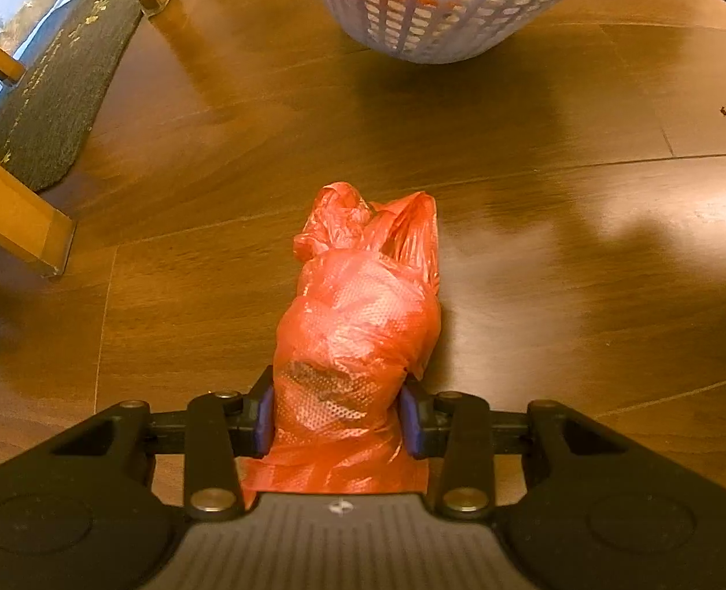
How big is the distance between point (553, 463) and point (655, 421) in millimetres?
155

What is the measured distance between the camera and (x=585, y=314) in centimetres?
19.8

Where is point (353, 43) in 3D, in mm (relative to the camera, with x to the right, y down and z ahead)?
(-6, -201, 300)

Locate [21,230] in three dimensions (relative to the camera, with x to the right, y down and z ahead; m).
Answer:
(-0.270, -0.047, 0.257)

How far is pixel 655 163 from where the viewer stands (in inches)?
8.31

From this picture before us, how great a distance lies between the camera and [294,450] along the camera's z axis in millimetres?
116

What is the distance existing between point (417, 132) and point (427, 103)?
0.026 m

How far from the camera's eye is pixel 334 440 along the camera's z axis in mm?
115

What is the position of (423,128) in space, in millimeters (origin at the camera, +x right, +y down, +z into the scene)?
(39, -106, 257)

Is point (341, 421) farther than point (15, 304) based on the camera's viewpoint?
No

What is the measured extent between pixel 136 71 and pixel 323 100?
0.258 meters

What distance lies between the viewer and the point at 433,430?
0.317ft

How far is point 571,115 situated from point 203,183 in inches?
10.18

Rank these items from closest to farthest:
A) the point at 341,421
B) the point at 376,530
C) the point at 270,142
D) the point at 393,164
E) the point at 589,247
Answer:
1. the point at 376,530
2. the point at 341,421
3. the point at 589,247
4. the point at 393,164
5. the point at 270,142

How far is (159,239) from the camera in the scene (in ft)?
0.917

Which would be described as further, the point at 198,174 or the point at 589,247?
the point at 198,174

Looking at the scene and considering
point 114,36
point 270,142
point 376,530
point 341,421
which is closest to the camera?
point 376,530

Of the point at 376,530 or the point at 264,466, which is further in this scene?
the point at 264,466

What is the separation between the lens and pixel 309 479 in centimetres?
11.5

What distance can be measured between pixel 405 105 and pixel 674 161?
0.184 metres

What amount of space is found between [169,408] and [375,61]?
281 mm

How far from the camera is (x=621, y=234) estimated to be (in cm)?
20.5

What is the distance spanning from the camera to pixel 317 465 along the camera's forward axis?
11.5 centimetres
